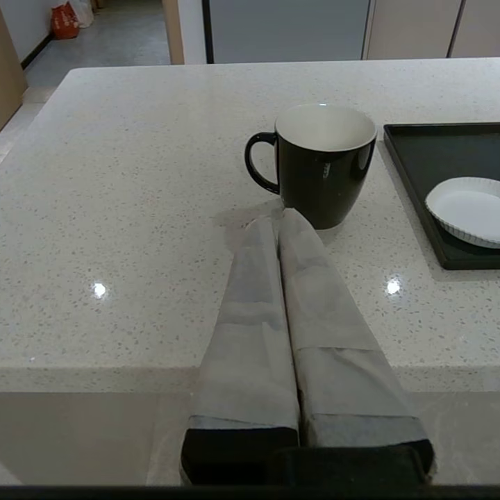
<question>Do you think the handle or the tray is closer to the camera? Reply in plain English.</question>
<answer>Of the handle and the tray, the shallower in depth is the handle.</answer>
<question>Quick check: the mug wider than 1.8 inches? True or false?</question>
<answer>true</answer>
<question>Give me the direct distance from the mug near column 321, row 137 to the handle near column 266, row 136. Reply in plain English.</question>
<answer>The mug near column 321, row 137 and the handle near column 266, row 136 are 2.5 inches apart.</answer>
